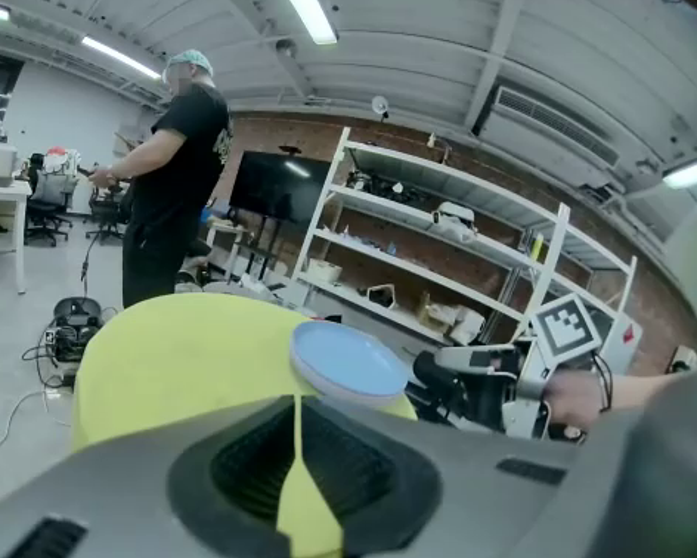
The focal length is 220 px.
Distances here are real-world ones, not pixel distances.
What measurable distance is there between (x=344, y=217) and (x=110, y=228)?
11.572 feet

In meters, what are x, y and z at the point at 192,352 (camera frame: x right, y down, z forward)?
(-0.242, 0.118, 0.285)

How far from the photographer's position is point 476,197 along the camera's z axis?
1.931 m

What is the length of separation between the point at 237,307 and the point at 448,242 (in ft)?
7.468

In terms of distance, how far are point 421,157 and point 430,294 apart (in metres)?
1.464

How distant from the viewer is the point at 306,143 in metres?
2.537

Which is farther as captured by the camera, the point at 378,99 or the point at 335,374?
the point at 378,99

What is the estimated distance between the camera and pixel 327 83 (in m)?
2.263

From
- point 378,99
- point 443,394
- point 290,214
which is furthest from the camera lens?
point 290,214

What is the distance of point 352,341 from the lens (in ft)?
1.825

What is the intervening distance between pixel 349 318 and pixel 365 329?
224 millimetres

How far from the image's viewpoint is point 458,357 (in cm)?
26.4

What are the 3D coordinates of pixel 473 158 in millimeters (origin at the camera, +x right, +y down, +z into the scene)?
(1378, -1270, 2192)

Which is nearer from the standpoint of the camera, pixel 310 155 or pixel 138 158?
pixel 138 158

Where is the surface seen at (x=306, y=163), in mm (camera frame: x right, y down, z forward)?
(-384, -1176, 2084)

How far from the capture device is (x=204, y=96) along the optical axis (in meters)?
0.534

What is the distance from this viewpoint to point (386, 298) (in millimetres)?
1927

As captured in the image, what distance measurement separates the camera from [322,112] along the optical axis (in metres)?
2.429

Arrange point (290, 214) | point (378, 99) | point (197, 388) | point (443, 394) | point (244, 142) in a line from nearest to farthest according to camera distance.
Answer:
point (197, 388) → point (443, 394) → point (378, 99) → point (290, 214) → point (244, 142)

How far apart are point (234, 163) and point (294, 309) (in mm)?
2374

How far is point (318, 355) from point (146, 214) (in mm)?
762

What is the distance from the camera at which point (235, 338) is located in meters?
0.380

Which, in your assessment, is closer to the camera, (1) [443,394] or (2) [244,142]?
(1) [443,394]
